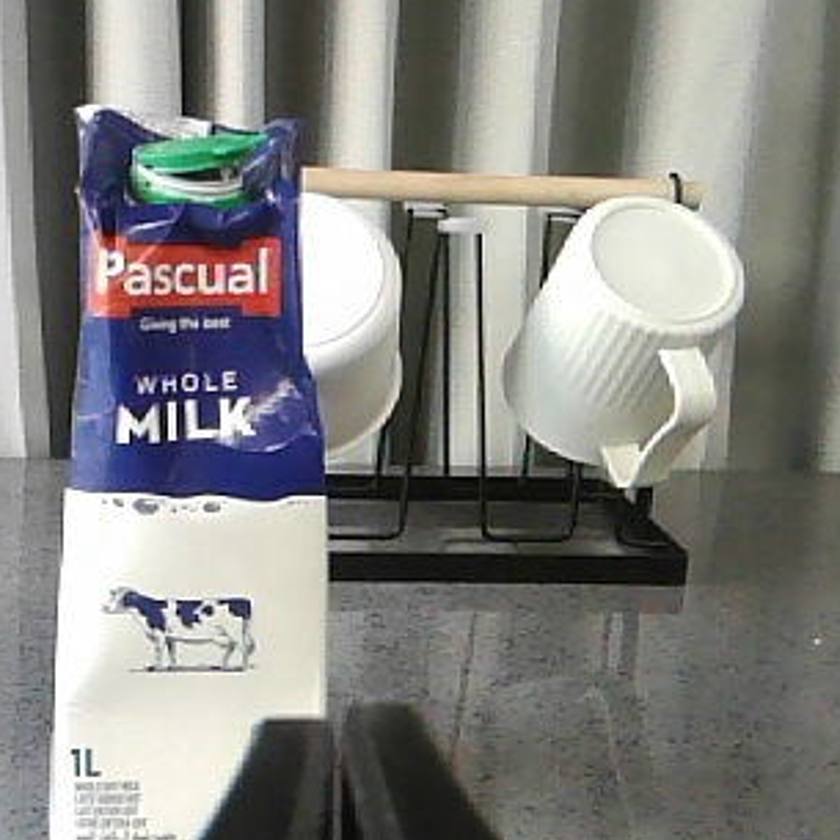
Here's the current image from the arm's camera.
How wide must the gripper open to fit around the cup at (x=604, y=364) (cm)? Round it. Close to 8 cm.
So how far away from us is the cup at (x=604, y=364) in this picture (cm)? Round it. Roughly 56 cm.
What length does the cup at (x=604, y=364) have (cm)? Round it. About 12 cm, I think.
